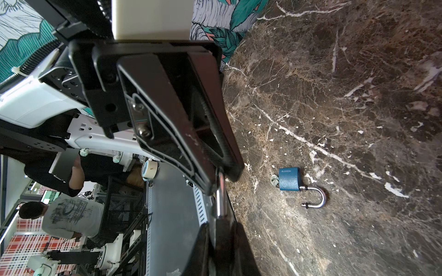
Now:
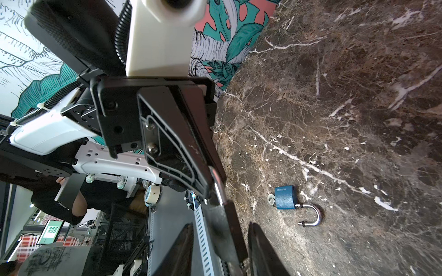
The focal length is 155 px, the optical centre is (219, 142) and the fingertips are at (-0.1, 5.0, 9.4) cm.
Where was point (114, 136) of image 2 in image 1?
[107, 114]
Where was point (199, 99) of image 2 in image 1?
[213, 69]
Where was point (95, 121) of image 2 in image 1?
[79, 89]
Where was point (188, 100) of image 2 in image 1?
[199, 71]
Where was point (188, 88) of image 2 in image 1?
[199, 56]
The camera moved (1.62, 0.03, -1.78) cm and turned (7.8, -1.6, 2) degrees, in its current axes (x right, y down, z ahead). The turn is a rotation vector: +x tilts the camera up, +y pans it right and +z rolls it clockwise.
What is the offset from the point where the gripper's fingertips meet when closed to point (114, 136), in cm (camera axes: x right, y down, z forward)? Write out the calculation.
In image 1: (107, 114)
Lens distortion: small
Without the rotation = (107, 114) rotated by (-7.8, 1.6, -2) degrees = (114, 139)
Parallax in y = 139 - 136 = 3 px, too small to triangulate
Depth by eye ≈ 12.2 cm
Right of the camera = (x - centre x) · depth / focal length = (114 - 219) · 12.2 / 155 = -8.3 cm
Down from the camera = (y - centre y) · depth / focal length = (136 - 142) · 12.2 / 155 = -0.5 cm
From the fingertips = (right, down, depth) - fingertips = (-8.3, -0.5, 12.2) - (-0.1, 5.0, 9.4) = (-8.2, -5.5, 2.8) cm
Would closing now pinch that exact spot? no
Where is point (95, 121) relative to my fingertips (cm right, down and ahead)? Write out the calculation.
In image 1: (79, 89)
Lens distortion: small
Without the rotation = (79, 89) rotated by (-7.8, 1.6, -2) degrees = (90, 117)
Parallax in x = 90 - 95 = -5 px, too small to triangulate
Depth by eye ≈ 20.8 cm
Right of the camera = (x - centre x) · depth / focal length = (95 - 219) · 20.8 / 155 = -16.6 cm
Down from the camera = (y - centre y) · depth / focal length = (121 - 142) · 20.8 / 155 = -2.8 cm
From the fingertips = (right, down, depth) - fingertips = (-16.6, -2.8, 20.8) - (-0.1, 5.0, 9.4) = (-16.5, -7.8, 11.4) cm
Would closing now pinch that exact spot? no
